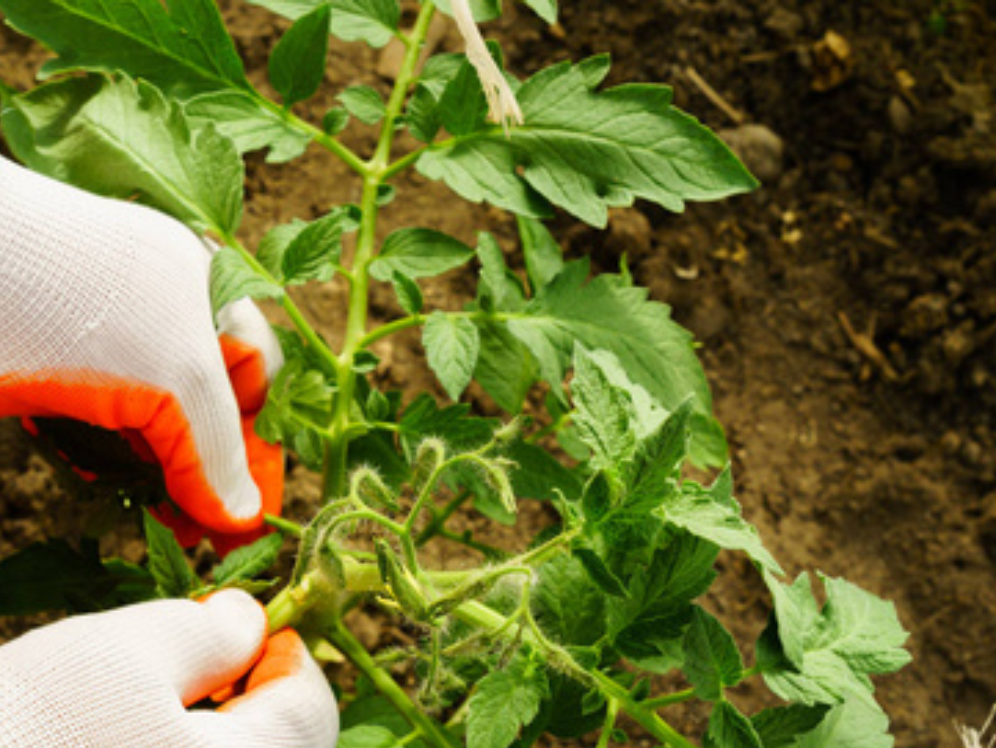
Would the white knit glove located at column 73, row 332 be more than 0.8 metres from the camera in this shot?
[1] No [2] Yes
[1] No
Would the serrated leaf located at column 591, row 150 be more than 1 metre from the camera in this shot?
[1] No [2] Yes
[1] No
Would point column 983, row 235 be more than 0.4 metres from the camera in this shot?
[1] Yes [2] No
[1] Yes
